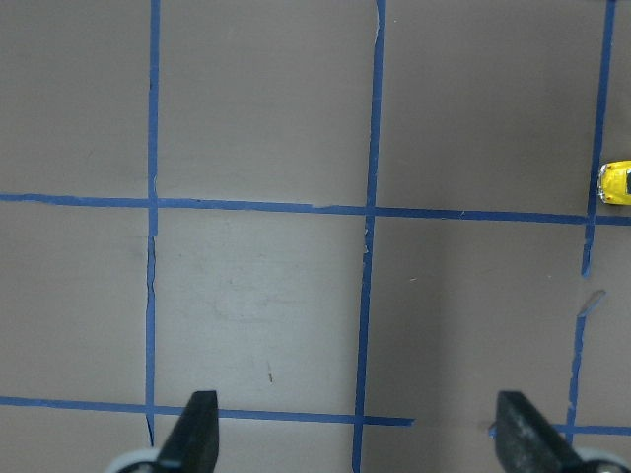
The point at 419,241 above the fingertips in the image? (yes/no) yes
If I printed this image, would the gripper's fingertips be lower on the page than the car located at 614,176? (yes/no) yes
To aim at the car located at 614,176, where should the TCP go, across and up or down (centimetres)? right 29.2 centimetres, up 8.5 centimetres
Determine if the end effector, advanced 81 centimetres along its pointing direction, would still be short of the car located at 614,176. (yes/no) no
